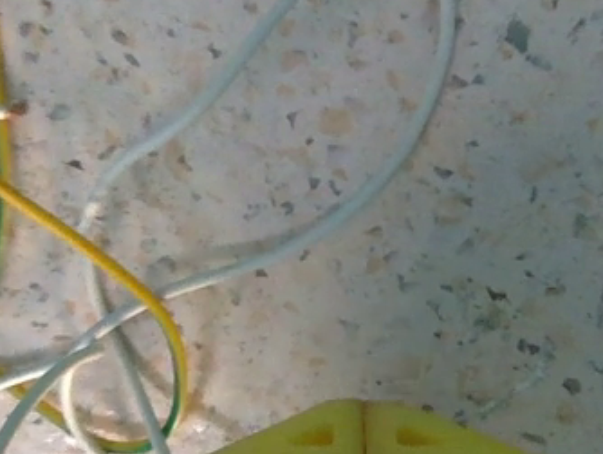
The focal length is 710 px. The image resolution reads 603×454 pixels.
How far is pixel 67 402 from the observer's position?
115mm

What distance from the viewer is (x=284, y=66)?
0.098 metres

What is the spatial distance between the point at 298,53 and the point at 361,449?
0.172 feet

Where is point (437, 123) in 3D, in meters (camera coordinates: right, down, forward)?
(0.019, -0.014, 0.094)

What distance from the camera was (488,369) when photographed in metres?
0.097

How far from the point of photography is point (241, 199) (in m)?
0.103

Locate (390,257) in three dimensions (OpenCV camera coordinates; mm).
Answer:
(13, 4, 98)

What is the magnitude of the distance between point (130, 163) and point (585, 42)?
0.066m

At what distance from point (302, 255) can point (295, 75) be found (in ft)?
0.084

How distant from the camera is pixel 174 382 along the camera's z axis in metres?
0.110

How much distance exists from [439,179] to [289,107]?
23 mm

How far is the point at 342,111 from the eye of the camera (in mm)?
97

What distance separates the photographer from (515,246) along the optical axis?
0.094 metres

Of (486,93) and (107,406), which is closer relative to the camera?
(486,93)

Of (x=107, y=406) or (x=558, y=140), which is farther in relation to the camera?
(x=107, y=406)

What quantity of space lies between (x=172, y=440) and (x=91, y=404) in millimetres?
14

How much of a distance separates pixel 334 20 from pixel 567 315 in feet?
0.167

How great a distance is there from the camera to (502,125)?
9.2 centimetres

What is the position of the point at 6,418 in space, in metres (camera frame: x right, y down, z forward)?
(-0.047, 0.030, 0.118)

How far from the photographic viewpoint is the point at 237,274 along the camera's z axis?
10.5cm
